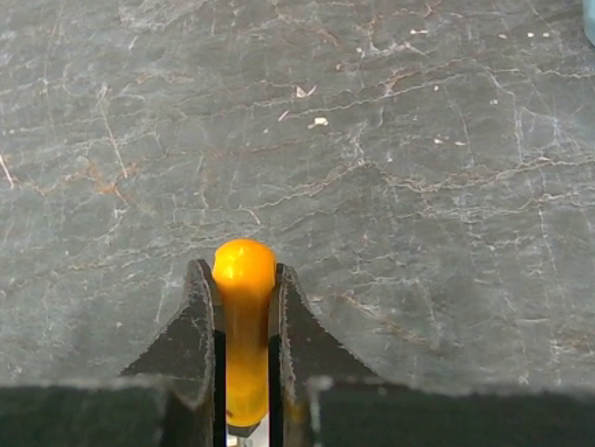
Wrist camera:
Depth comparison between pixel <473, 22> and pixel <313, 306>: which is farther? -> pixel <473, 22>
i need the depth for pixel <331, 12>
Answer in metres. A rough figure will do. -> 0.33
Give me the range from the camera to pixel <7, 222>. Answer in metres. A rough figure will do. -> 0.33
